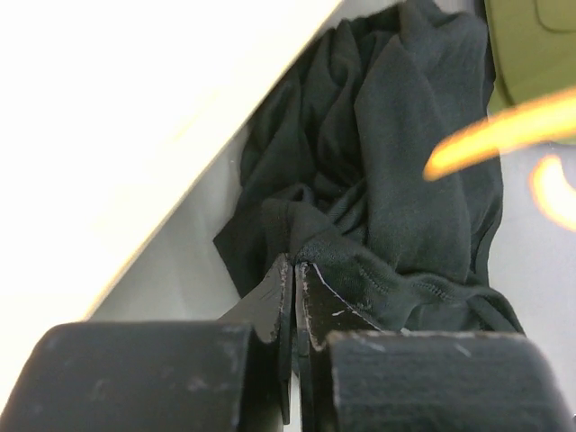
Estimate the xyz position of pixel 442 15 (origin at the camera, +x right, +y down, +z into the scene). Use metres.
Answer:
(0.084, -0.113, 0.195)

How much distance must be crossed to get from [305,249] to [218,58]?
5.98 inches

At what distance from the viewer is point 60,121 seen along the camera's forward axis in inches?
7.36

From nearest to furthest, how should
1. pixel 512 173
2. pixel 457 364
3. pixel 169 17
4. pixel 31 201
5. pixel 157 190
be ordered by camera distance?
pixel 457 364 < pixel 157 190 < pixel 31 201 < pixel 169 17 < pixel 512 173

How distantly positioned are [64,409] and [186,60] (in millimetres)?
222

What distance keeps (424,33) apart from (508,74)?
158 millimetres

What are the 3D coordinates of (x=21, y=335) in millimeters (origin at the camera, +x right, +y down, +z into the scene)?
(-106, 46, 135)

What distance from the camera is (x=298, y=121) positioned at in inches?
7.71

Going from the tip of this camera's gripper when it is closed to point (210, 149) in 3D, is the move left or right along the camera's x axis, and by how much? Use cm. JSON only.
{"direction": "left", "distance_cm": 4.0}

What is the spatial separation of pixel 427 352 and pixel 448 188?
0.158 meters

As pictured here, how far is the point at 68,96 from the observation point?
190mm

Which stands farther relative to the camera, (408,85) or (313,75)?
(313,75)

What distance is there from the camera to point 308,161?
194mm

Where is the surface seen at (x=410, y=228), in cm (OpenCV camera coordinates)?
(5.6, 0.5, 16.6)

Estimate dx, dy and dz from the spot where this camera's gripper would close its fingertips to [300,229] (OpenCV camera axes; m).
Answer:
(0.002, -0.014, -0.004)

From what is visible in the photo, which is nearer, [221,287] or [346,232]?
[346,232]

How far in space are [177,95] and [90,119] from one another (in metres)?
0.050

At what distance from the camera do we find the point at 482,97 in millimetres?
226

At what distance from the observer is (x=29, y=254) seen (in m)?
0.175

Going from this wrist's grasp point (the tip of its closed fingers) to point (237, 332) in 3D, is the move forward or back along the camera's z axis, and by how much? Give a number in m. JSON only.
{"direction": "back", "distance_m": 0.114}

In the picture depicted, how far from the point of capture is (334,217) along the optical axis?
164 mm

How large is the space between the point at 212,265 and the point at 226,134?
0.082 meters

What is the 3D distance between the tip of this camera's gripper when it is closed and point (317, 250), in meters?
0.014

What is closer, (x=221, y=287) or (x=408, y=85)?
(x=408, y=85)

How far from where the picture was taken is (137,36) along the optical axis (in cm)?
20.6

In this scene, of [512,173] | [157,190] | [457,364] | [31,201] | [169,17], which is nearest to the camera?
[457,364]

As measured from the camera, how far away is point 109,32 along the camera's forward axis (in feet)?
0.660
